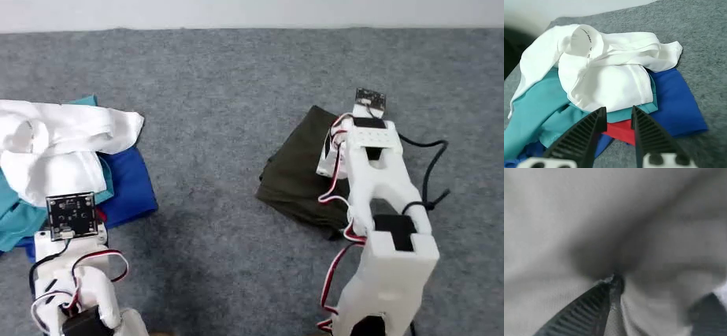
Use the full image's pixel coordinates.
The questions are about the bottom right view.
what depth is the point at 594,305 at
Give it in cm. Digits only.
10.4
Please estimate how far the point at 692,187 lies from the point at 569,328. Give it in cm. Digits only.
8.7
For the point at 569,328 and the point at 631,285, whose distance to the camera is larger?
point at 631,285
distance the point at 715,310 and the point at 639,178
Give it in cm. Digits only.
7.5
